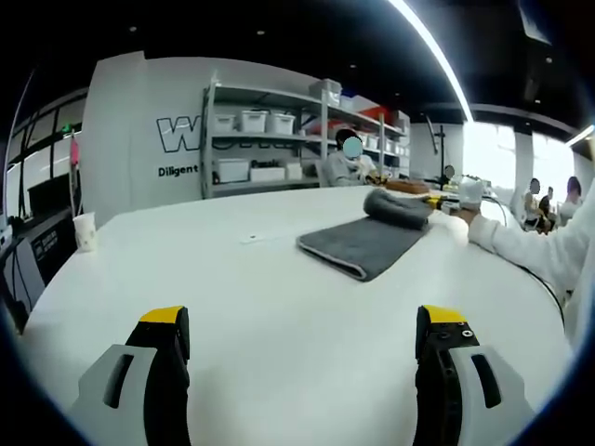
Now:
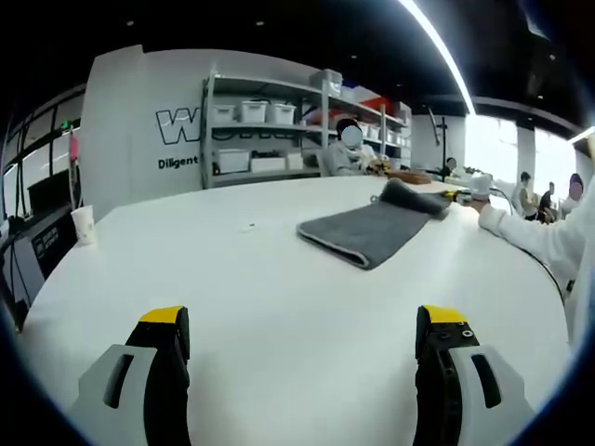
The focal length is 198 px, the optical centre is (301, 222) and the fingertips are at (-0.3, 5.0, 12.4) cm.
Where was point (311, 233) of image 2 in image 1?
[311, 246]
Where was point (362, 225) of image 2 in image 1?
[359, 237]
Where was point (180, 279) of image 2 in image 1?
[182, 288]
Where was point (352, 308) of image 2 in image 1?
[350, 318]
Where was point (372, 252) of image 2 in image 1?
[369, 264]
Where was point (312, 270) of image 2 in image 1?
[312, 282]
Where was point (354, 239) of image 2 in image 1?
[352, 251]
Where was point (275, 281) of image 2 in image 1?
[275, 292]
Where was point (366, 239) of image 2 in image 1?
[364, 251]
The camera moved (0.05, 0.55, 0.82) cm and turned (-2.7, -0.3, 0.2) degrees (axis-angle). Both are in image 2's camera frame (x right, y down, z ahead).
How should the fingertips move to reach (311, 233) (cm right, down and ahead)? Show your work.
Match in image 1: (311, 246)
Lens distortion: small
Without the rotation = (311, 246) rotated by (2.7, 0.3, -0.2) degrees = (312, 237)
Shift in y = 237 - 233 = 4 px, too small to triangulate
Estimated depth ≈ 32.2 cm
Right of the camera = (x - centre x) × depth / focal length = (311 - 301) × 32.2 / 198 = 1.6 cm
Down from the camera = (y - centre y) × depth / focal length = (233 - 222) × 32.2 / 198 = 1.8 cm
From the fingertips = (right, down, depth) - fingertips = (1.6, 1.8, 32.2) - (-0.3, 5.0, 12.4) = (1.9, -3.2, 19.8) cm
Between the fingers? no
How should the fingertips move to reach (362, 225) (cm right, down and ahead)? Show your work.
Match in image 1: (359, 237)
Lens distortion: small
Without the rotation = (359, 237) rotated by (2.7, 0.3, -0.2) degrees = (360, 227)
Shift in x = 360 - 362 = -2 px, too small to triangulate
Estimated depth ≈ 36.2 cm
Right of the camera ≈ 11.4 cm
Down from the camera ≈ 0.5 cm
From the fingertips = (right, down, depth) - fingertips = (11.4, 0.5, 36.2) - (-0.3, 5.0, 12.4) = (11.7, -4.5, 23.8) cm
Between the fingers? no
